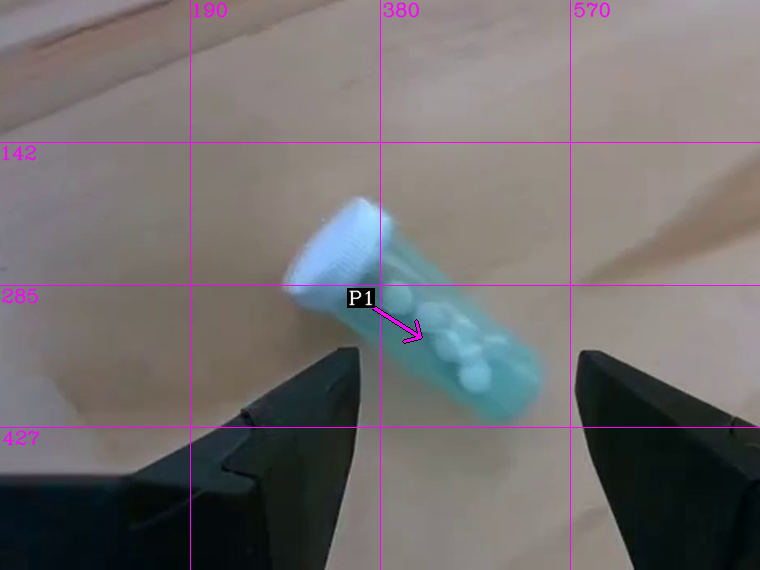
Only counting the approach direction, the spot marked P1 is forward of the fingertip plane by 1 inch.
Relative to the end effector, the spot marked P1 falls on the left.
